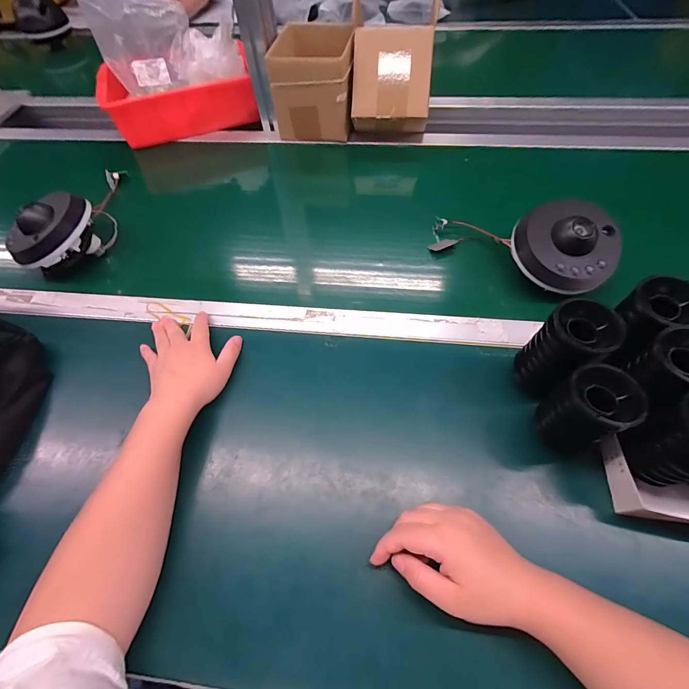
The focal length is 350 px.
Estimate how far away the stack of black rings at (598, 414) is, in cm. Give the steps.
Endpoints: (536, 434), (641, 387)
Physical size ≈ 10.9 cm
Size in the image = sqrt((641 - 536)^2 + (434 - 387)^2) = 115 px
Depth = focal length * physical size / size in the image = 350 * 10.9 / 115 = 33.2 cm
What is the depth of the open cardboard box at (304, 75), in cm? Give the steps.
Endpoints: (310, 23), (310, 140)
Physical size ≈ 22.3 cm
Size in the image = 140 - 23 = 117 px
Depth = focal length * physical size / size in the image = 350 * 22.3 / 117 = 66.7 cm
